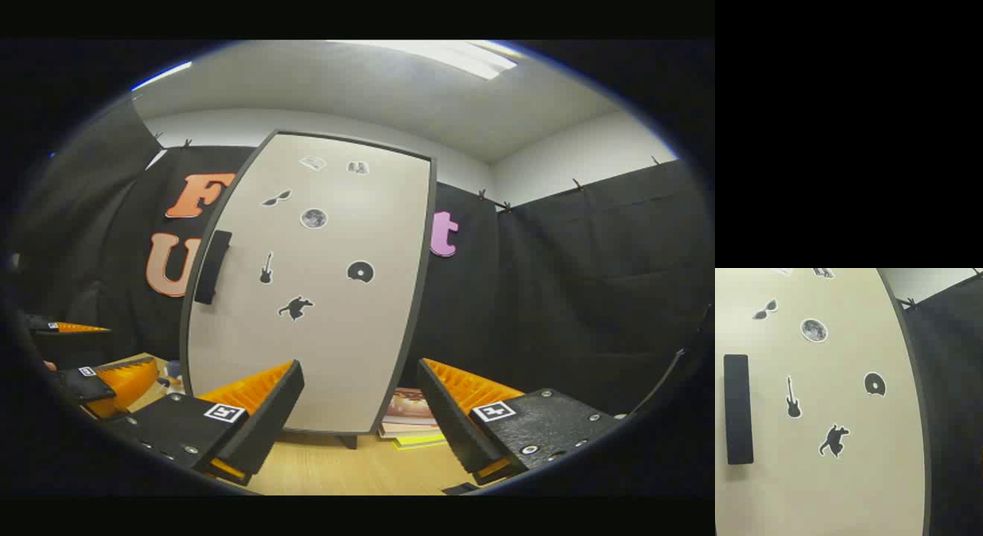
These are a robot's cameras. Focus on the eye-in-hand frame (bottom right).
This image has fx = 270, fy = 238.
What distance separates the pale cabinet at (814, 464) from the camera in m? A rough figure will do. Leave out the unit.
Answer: 0.34
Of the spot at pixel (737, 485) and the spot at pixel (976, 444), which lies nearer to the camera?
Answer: spot at pixel (737, 485)
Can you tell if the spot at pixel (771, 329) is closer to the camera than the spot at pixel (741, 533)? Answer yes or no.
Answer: no
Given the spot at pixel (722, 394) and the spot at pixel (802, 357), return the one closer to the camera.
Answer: spot at pixel (722, 394)
